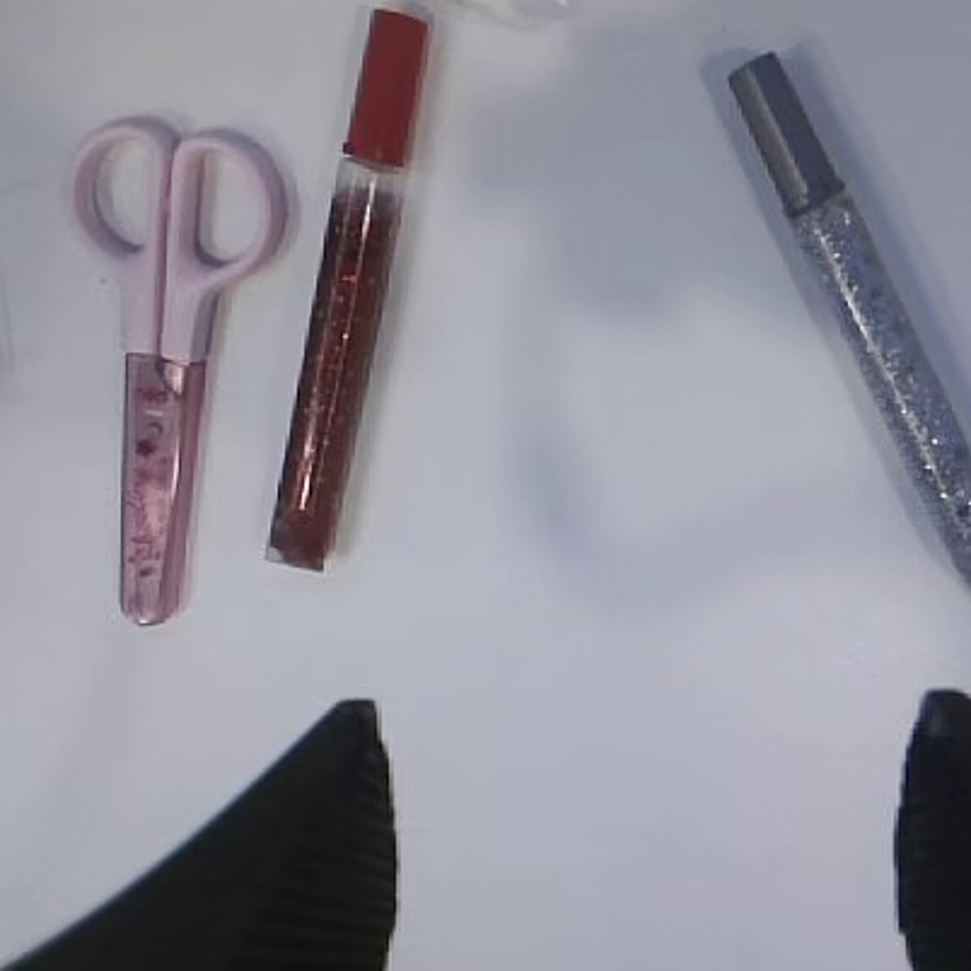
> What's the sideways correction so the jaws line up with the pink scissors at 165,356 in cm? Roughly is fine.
left: 11
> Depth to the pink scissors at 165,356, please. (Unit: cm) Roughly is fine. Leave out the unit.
29
